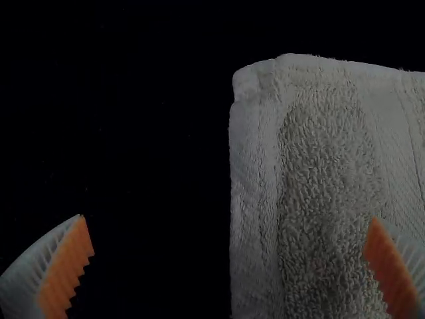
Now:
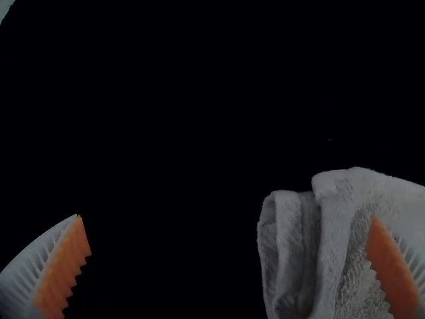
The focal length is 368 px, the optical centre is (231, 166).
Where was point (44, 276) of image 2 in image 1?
on the gripper
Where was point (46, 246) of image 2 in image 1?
on the gripper
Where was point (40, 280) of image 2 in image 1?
on the gripper
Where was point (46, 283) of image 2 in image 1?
on the gripper
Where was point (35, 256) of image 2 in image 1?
on the gripper
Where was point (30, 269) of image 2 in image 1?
on the gripper
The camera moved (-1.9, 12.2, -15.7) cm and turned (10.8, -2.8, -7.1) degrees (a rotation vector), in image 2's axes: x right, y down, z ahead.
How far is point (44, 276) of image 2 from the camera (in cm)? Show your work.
Match in image 1: it moves with the camera, so can't triangulate
Depth ≈ 9.0 cm
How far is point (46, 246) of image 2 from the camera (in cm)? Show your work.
Match in image 1: it moves with the camera, so can't triangulate
Depth ≈ 10.1 cm
